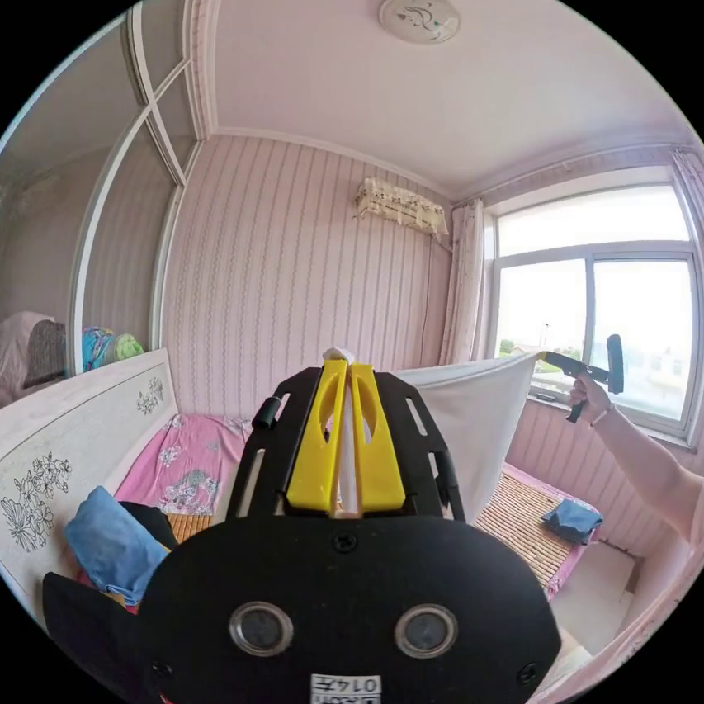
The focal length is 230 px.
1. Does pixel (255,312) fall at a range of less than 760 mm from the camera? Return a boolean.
false
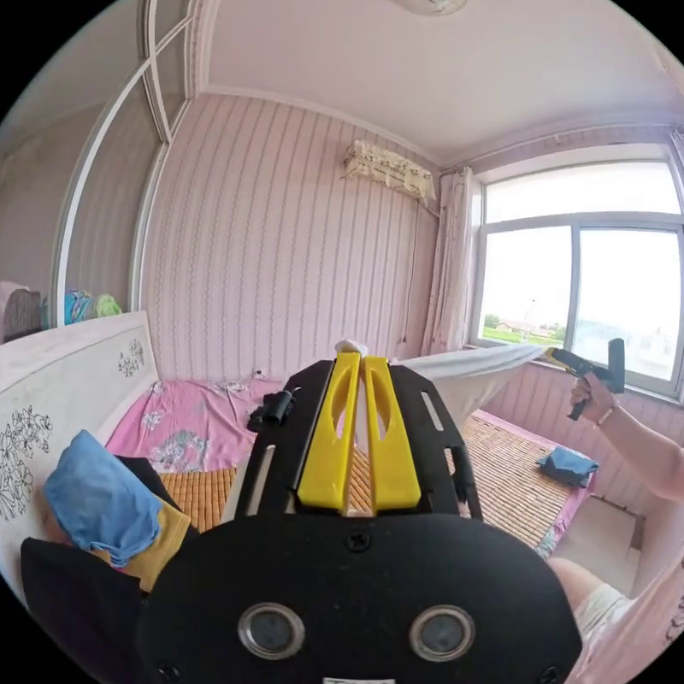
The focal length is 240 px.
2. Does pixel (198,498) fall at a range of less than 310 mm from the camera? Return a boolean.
false
